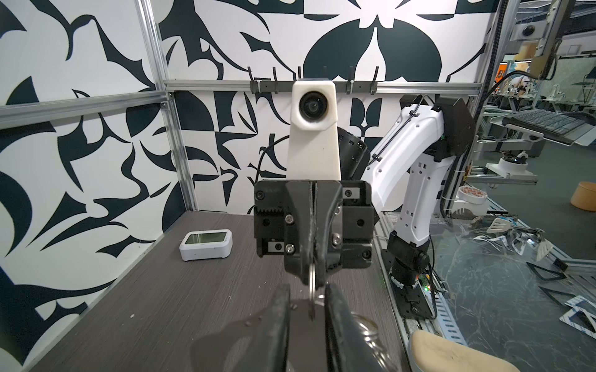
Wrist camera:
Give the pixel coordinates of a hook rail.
column 268, row 86
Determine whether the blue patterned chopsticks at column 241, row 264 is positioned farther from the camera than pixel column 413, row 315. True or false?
no blue patterned chopsticks visible
